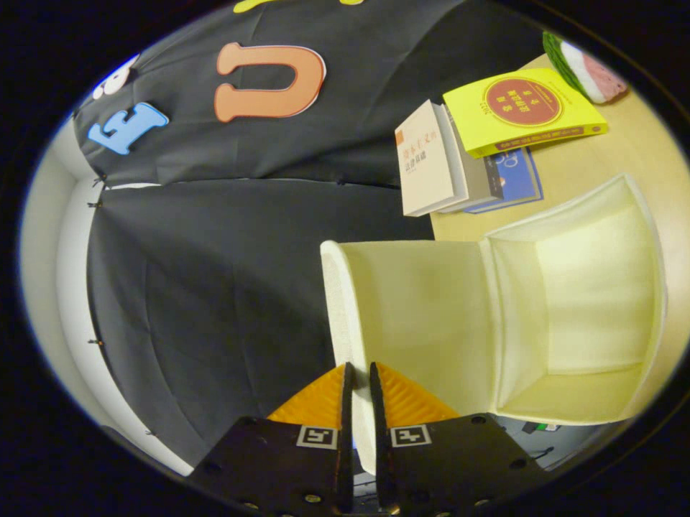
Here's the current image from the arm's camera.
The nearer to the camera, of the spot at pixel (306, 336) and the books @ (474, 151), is the books @ (474, 151).
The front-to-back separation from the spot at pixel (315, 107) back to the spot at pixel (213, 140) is 8.6 cm.
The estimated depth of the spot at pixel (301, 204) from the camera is 88.5 cm.
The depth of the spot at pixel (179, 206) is 78.5 cm.
